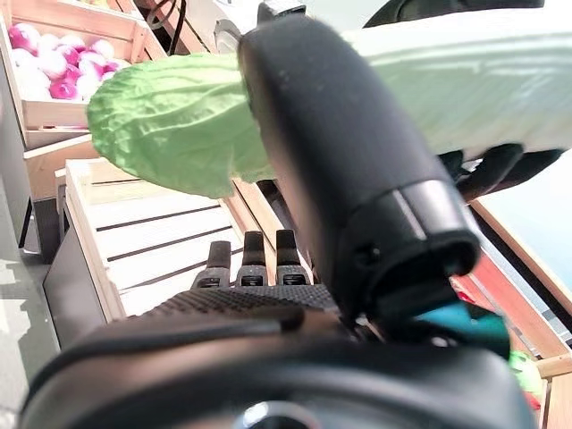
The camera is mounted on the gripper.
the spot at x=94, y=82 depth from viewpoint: 73.7 cm.
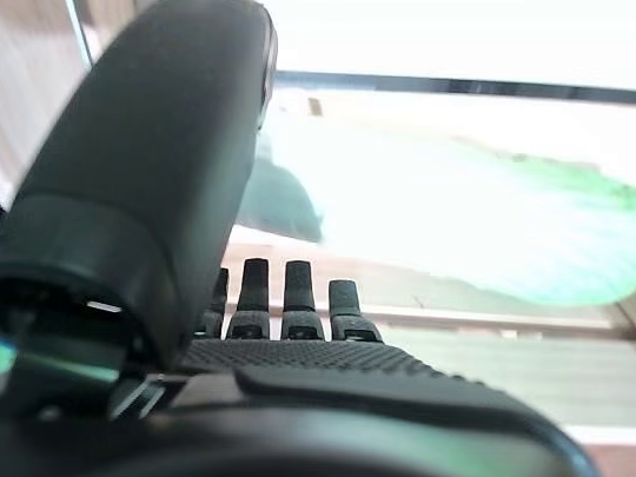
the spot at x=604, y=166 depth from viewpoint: 26.7 cm.
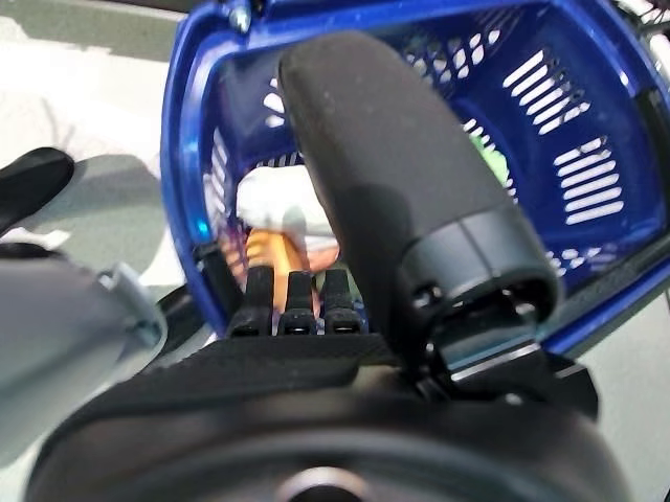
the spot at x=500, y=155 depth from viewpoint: 44.1 cm.
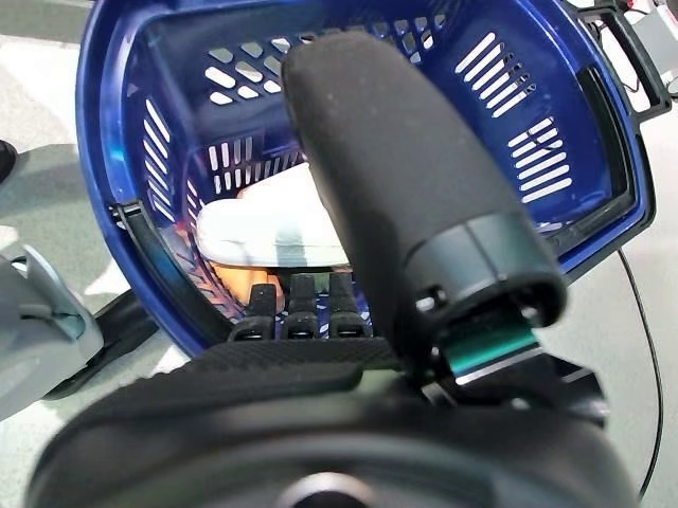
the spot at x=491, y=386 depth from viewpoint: 5.5 cm.
